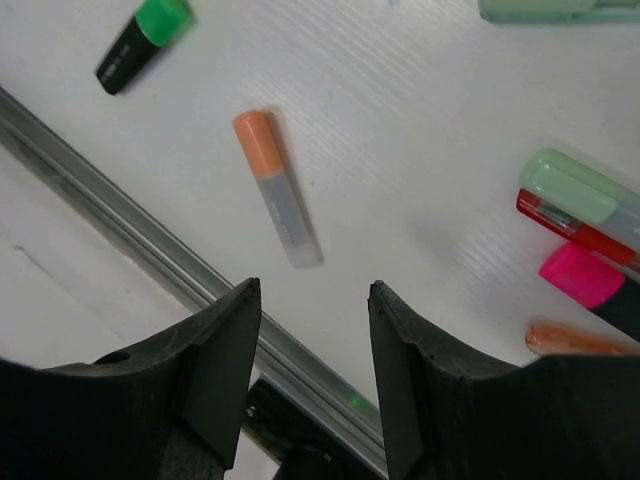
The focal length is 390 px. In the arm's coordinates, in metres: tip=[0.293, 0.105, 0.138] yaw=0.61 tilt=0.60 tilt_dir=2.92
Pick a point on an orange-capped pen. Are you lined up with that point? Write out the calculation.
Orange-capped pen: pixel (252, 129)
Spot straight below the gripper: (401, 192)
Gap right in the image ≈ -0.099 m
Gap up in the image ≈ 0.035 m
Image right, in the arm's axes = (cos(yaw), sin(yaw)) = (cos(0.61), sin(0.61)) = (0.820, 0.573)
Image up, in the arm's axes = (-sin(yaw), cos(yaw)) = (-0.573, 0.820)
Move = gap right × image right + gap up × image up = -0.099 × (0.820, 0.573) + 0.035 × (-0.573, 0.820) = (-0.101, -0.028) m
Goal = tip + move = (0.293, 0.105) + (-0.101, -0.028) = (0.192, 0.077) m
Distance to move = √((-0.101)² + (-0.028)²) = 0.105 m
Lined up (within 0.02 m)? 0.105 ≥ 0.02, so no
